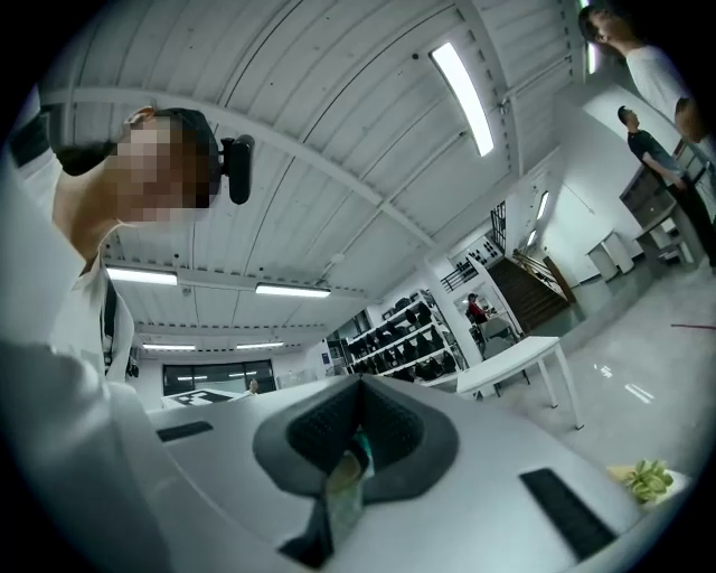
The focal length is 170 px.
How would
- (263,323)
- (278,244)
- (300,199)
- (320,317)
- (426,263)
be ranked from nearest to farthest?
(300,199) < (278,244) < (426,263) < (263,323) < (320,317)

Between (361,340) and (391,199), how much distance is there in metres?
2.753

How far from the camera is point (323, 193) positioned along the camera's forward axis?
5.660ft

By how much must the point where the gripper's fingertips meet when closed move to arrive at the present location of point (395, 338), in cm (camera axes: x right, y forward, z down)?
(63.7, 287.3, 79.5)

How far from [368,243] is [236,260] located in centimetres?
202.6

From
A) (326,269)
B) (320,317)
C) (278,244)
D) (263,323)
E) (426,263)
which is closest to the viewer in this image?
(278,244)

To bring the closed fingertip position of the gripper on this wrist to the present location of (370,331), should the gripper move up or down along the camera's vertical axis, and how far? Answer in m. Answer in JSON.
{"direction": "down", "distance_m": 0.756}

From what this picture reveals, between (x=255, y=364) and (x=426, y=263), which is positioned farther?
(x=255, y=364)

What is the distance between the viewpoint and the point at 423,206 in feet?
7.807

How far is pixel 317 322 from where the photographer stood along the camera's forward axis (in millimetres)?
4987

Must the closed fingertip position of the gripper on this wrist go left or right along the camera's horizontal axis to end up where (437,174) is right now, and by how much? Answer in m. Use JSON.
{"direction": "right", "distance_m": 1.056}

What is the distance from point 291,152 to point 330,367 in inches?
247.42

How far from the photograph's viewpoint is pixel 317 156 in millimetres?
1202

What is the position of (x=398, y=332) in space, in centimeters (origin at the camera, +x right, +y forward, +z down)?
(68.7, 296.8, 74.2)

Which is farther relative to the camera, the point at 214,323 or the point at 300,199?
the point at 214,323

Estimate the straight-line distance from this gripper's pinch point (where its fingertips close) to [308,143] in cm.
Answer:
185.4

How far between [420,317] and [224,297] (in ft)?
11.240

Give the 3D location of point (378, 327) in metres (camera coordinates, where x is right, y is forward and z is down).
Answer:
(0.345, 3.204, 0.684)

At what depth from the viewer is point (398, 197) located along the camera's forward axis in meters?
2.104

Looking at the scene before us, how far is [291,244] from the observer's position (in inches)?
86.42

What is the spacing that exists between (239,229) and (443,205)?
117.88 inches

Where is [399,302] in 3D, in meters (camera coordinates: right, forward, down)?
(0.737, 3.126, 0.204)

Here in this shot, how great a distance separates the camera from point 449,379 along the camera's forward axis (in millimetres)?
2208

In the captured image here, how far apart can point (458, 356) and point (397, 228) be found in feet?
7.496

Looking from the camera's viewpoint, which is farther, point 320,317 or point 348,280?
point 320,317

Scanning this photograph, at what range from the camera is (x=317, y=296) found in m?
2.894

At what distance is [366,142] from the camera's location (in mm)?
1365
